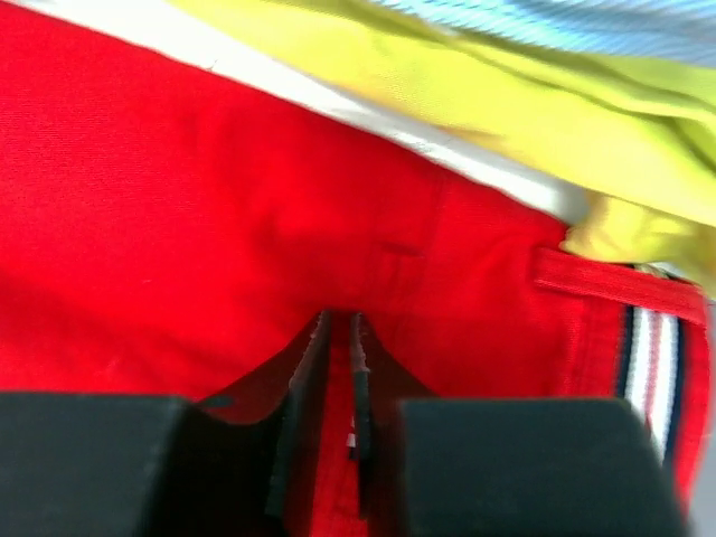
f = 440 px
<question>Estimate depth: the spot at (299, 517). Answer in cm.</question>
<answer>I'd say 8.2 centimeters.</answer>
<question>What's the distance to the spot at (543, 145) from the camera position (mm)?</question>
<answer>107 millimeters from the camera.</answer>
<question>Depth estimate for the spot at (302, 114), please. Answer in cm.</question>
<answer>13.8 centimeters from the camera.</answer>
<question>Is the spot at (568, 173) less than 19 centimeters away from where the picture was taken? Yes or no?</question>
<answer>Yes.</answer>
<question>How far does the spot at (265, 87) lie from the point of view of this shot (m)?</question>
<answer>It's about 0.134 meters away.</answer>
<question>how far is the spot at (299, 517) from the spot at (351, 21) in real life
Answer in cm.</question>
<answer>~10.4 centimeters</answer>
